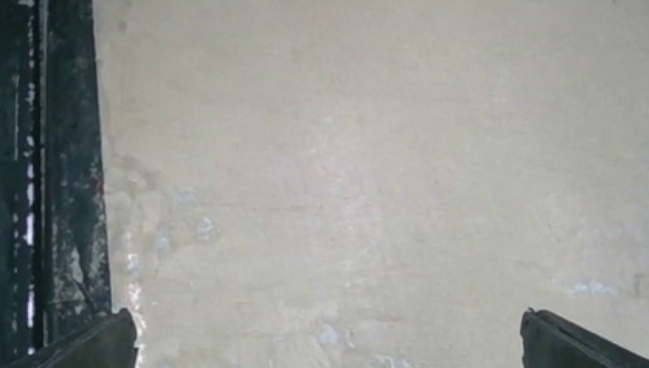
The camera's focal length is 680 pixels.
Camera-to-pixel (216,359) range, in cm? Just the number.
32.9
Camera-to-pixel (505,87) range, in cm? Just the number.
37.9
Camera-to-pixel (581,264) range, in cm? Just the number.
32.9
